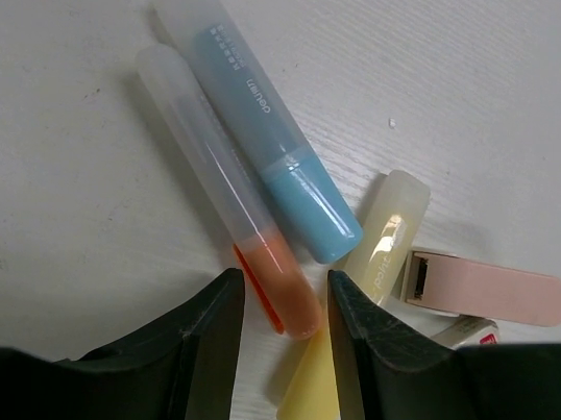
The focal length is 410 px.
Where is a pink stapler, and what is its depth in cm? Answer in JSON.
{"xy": [485, 290], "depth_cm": 16.6}
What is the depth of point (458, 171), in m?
0.201
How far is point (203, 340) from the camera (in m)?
0.088
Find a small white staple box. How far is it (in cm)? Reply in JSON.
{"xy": [471, 335], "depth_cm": 18.8}
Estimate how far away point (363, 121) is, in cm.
18.3
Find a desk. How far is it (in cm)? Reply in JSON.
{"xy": [485, 81], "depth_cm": 20.6}
